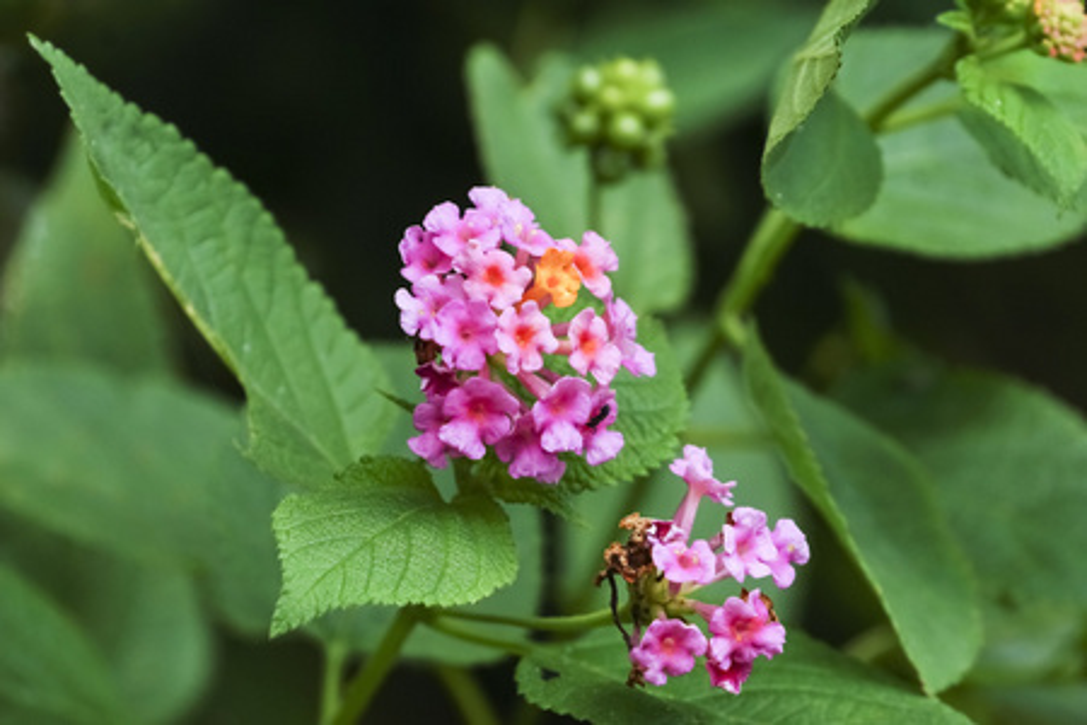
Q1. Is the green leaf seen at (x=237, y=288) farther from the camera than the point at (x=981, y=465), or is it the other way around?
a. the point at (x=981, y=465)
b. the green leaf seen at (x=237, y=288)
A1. a.

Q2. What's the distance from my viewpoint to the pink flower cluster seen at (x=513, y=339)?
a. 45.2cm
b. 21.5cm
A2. b.

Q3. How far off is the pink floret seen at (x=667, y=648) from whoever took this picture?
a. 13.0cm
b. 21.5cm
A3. b.

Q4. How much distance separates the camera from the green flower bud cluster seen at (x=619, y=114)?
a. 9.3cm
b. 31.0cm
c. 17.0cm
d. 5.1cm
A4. b.

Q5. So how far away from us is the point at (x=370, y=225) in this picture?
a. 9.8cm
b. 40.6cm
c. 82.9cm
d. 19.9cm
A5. b.

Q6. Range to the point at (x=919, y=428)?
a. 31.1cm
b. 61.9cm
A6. a.

